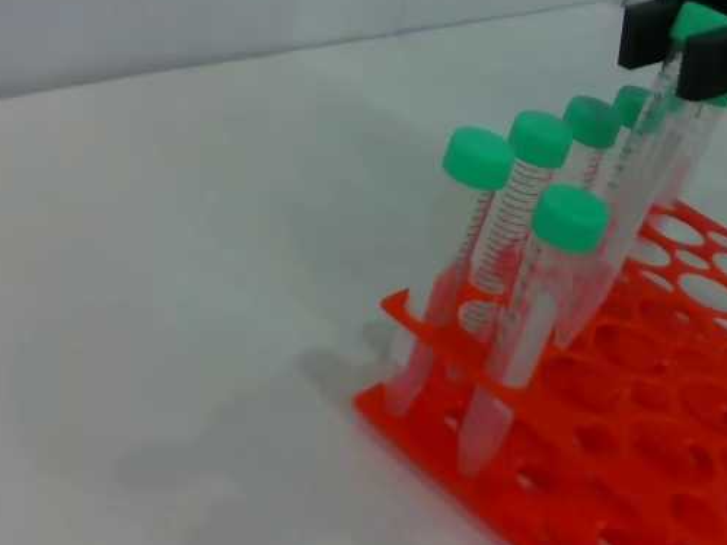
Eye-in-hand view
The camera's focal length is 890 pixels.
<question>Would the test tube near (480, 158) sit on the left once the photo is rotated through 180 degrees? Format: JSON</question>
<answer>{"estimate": "yes"}</answer>
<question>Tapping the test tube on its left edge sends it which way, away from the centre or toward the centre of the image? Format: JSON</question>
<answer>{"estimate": "away from the centre"}</answer>
